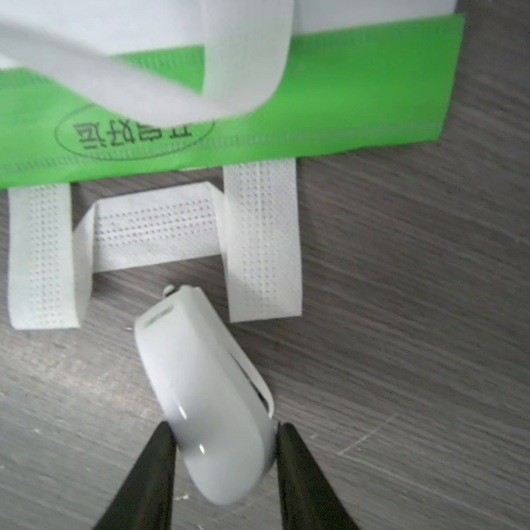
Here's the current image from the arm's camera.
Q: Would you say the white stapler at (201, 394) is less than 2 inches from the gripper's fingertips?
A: Yep
